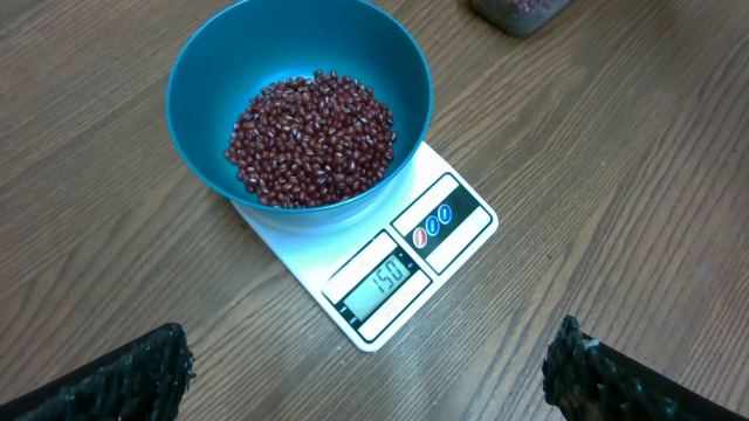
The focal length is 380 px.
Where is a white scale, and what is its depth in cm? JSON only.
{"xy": [372, 261], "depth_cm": 29.1}
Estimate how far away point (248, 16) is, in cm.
26.7
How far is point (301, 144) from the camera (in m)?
0.275
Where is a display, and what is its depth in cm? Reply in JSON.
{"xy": [386, 278], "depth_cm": 28.9}
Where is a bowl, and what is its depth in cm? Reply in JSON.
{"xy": [272, 40], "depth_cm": 28.9}
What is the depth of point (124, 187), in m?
0.322
